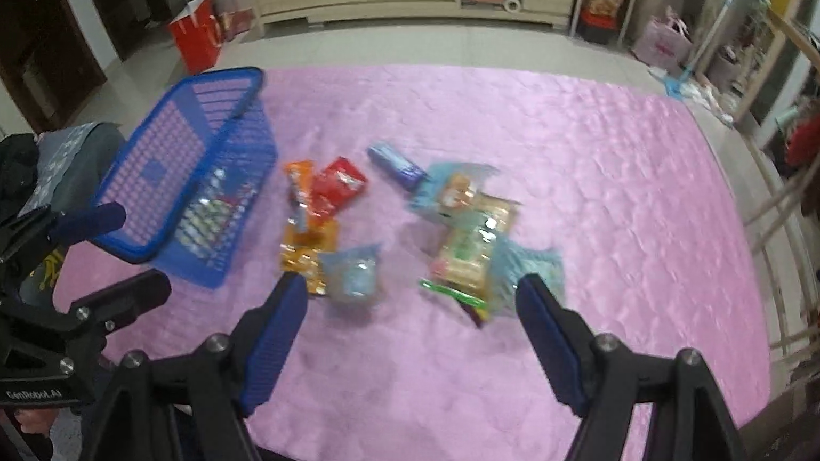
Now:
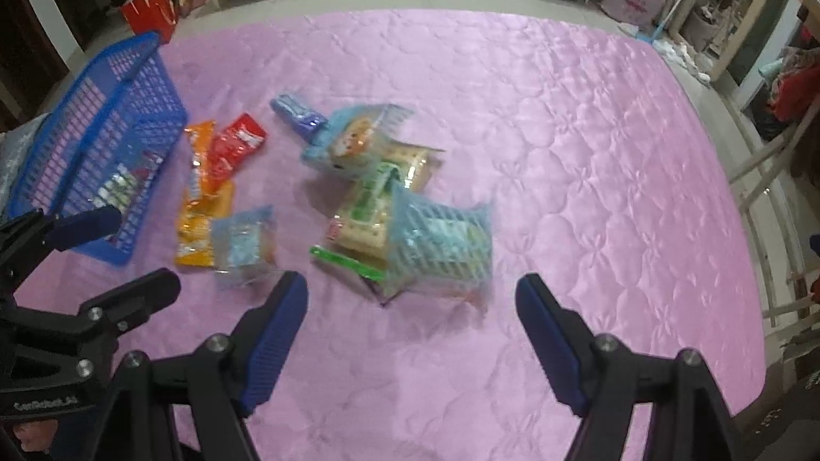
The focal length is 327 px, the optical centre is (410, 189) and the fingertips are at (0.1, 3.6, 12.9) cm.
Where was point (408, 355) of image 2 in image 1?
[498, 367]
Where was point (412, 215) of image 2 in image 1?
[512, 257]
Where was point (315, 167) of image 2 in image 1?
[419, 213]
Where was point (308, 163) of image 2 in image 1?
[413, 210]
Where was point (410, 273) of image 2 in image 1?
[511, 301]
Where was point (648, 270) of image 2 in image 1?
[674, 300]
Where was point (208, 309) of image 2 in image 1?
[318, 332]
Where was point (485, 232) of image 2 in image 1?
[561, 270]
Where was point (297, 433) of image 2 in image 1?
[398, 433]
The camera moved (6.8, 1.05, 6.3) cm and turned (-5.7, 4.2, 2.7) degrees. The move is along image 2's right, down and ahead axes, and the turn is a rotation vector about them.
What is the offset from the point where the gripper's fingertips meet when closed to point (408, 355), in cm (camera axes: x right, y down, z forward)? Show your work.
Match in image 1: (498, 367)
Lens distortion: too large to triangulate
Depth ≈ 21.4 cm
Right of the camera ≈ -0.2 cm
Down from the camera ≈ 12.0 cm
From the fingertips = (right, down, depth) - fingertips = (-0.2, 12.0, 21.4) - (0.1, 3.6, 12.9) = (-0.3, 8.4, 8.5) cm
Between the fingers? no
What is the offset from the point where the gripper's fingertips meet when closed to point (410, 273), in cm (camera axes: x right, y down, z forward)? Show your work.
Match in image 1: (511, 301)
Lens distortion: too large to triangulate
Depth ≈ 20.5 cm
Right of the camera = (x - centre x) * depth / focal length = (410 - 410) * 20.5 / 327 = 0.0 cm
Down from the camera = (y - centre y) * depth / focal length = (273 - 189) * 20.5 / 327 = 5.3 cm
From the fingertips = (right, down, depth) - fingertips = (0.0, 5.3, 20.5) - (0.1, 3.6, 12.9) = (-0.1, 1.7, 7.6) cm
Between the fingers? no
